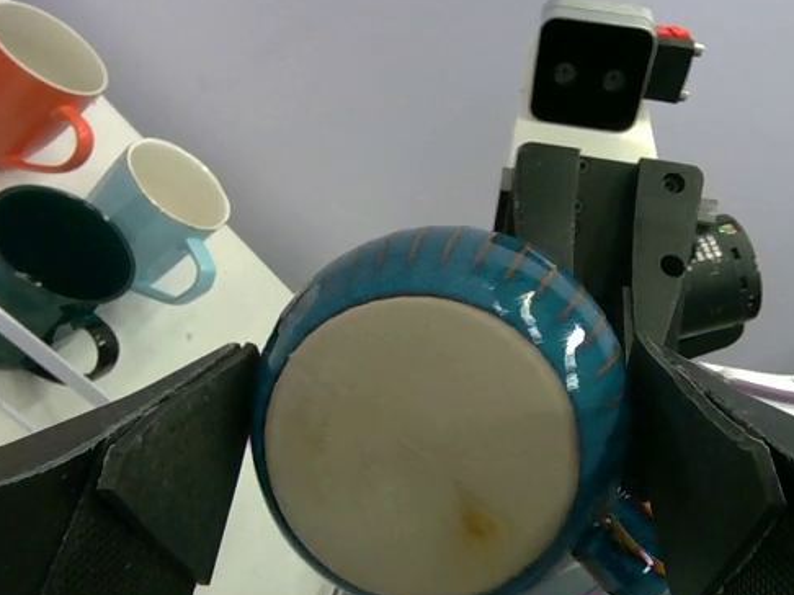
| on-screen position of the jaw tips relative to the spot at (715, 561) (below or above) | above |
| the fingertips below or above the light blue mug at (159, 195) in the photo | below |
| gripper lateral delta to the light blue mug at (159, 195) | left 0.224m |
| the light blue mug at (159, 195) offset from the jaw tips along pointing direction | 0.286m |
